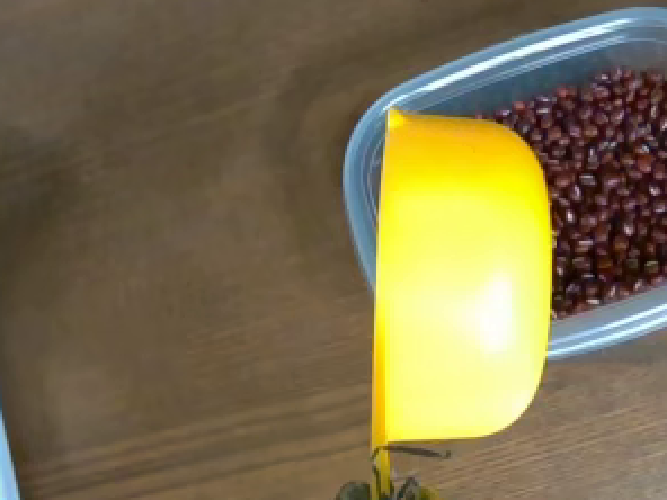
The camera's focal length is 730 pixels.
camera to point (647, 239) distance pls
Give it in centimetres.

28.8 centimetres

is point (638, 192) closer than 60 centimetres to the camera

Yep

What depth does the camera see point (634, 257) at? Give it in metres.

0.288 metres

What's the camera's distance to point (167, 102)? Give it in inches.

15.4 inches

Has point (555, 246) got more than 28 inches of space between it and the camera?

Nope

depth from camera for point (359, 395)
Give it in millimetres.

343 millimetres

